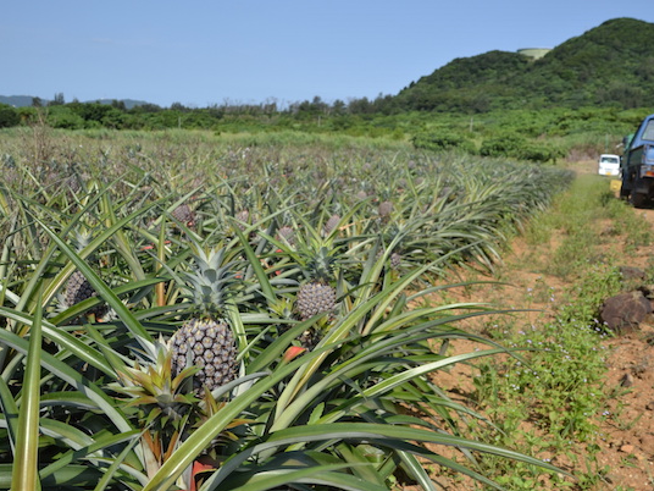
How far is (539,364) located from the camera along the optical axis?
2780 mm

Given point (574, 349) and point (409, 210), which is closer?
point (574, 349)

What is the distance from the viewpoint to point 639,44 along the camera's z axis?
73.6 metres

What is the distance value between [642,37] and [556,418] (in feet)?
306

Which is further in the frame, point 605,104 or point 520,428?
point 605,104

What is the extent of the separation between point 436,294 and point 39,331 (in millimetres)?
3326

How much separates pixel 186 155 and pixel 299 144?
11394 millimetres

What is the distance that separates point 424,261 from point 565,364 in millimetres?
1504

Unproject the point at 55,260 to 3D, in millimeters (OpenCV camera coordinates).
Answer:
(-942, 55, 1773)

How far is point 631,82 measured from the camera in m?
61.4

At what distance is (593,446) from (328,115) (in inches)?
1566

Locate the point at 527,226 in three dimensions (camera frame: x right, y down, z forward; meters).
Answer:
(2.89, -0.27, 6.92)

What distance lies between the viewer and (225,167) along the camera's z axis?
5712mm

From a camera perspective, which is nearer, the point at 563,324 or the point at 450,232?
the point at 563,324

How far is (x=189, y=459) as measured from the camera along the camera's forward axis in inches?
34.6

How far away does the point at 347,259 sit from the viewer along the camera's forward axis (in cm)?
259

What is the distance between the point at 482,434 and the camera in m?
2.11

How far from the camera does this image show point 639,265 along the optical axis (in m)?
5.25

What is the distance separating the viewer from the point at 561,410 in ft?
8.08

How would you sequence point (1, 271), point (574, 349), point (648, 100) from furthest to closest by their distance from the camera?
point (648, 100)
point (574, 349)
point (1, 271)

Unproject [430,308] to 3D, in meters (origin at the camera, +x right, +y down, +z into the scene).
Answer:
(0.39, 0.24, 1.85)

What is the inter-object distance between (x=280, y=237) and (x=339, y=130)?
91.1ft

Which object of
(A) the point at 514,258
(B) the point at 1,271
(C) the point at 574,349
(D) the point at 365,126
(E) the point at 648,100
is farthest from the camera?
(E) the point at 648,100
